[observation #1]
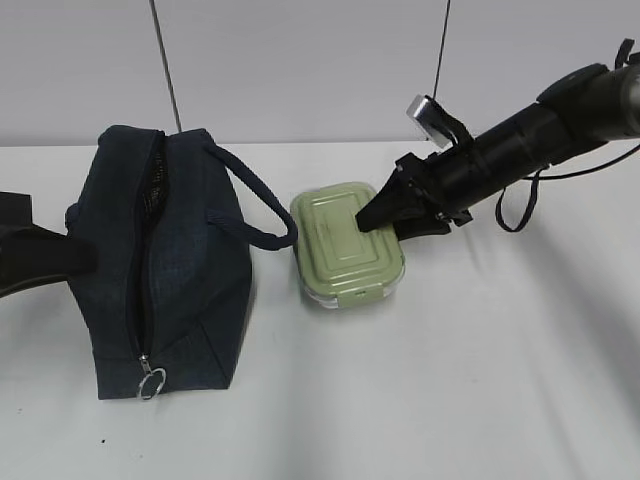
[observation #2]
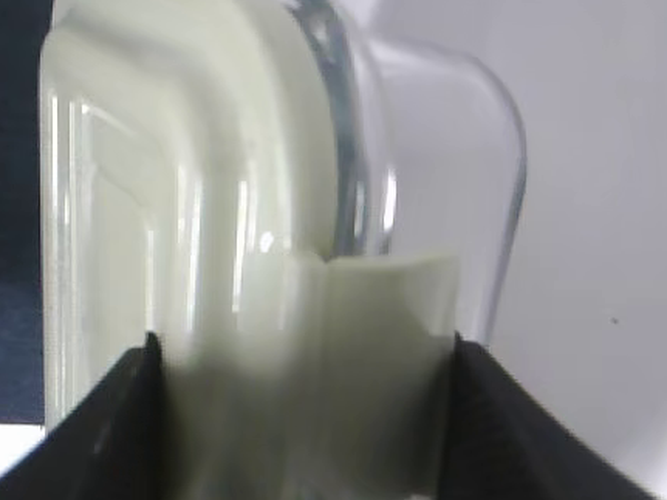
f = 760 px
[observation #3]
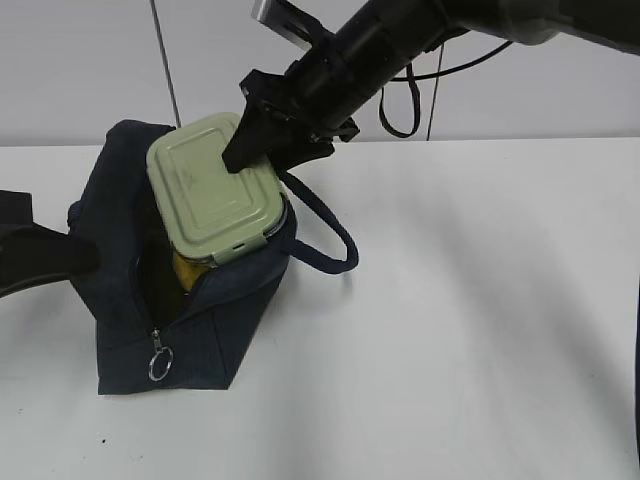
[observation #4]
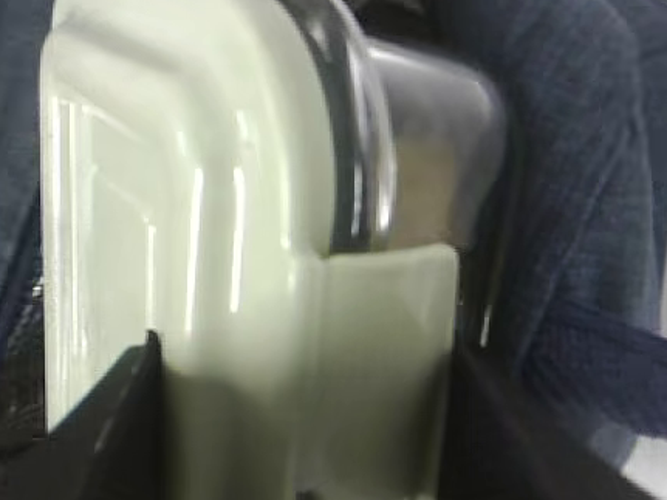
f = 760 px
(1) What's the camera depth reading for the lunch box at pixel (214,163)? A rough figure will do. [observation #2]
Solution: The camera is 0.10 m from the lunch box at pixel (214,163).
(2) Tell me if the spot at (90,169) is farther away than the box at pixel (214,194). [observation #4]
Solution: yes
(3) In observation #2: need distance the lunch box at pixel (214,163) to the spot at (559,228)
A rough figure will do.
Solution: approx 0.11 m
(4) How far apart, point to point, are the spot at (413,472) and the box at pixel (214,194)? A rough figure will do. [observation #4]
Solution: Estimated: 0.05 m.
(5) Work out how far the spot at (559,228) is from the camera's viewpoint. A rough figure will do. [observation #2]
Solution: That's 0.18 m.
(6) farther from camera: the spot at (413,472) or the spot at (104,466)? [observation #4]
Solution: The spot at (413,472), by depth.
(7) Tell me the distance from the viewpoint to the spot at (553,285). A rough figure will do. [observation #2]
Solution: I'd estimate 0.18 m.
